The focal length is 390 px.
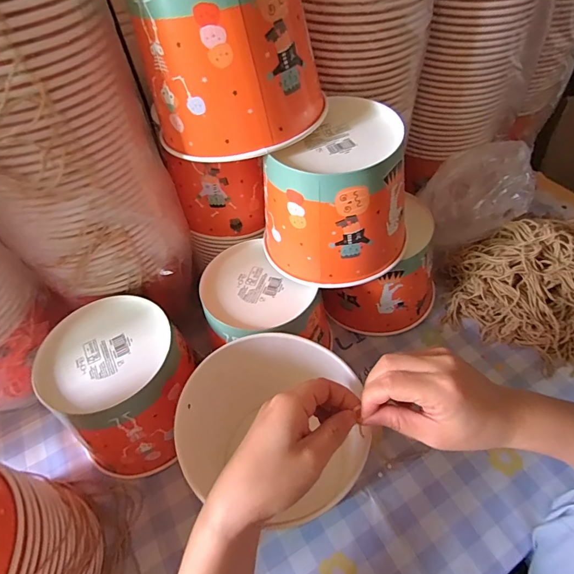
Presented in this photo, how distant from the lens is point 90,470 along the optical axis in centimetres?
46.2

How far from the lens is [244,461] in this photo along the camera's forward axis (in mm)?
251

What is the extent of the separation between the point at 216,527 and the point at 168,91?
12.59 inches

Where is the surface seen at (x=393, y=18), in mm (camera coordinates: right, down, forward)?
(101, -253, 356)

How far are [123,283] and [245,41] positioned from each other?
0.276 metres

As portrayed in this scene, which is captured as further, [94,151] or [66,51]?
[94,151]

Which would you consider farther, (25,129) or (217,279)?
(217,279)

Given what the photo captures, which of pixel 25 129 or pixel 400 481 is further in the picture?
pixel 400 481

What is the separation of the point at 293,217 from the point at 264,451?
20.6cm

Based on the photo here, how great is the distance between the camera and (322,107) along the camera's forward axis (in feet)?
1.239

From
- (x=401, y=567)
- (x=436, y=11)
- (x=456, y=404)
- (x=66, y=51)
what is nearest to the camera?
(x=456, y=404)

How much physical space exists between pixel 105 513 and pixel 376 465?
292mm

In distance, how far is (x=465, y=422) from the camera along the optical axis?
25.7cm

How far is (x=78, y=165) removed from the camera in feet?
1.066

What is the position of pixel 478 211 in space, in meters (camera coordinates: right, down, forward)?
(0.246, -0.097, 0.485)

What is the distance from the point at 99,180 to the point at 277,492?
0.945 ft

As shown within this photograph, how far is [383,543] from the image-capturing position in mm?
390

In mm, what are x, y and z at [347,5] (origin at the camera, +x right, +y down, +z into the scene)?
(56, -256, 346)

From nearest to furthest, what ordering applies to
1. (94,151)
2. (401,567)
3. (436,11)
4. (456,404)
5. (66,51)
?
(456,404) → (66,51) → (94,151) → (401,567) → (436,11)

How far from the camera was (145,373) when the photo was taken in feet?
1.253

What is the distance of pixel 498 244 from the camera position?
0.536 metres

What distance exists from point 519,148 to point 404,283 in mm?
224

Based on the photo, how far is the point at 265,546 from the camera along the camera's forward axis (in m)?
0.396
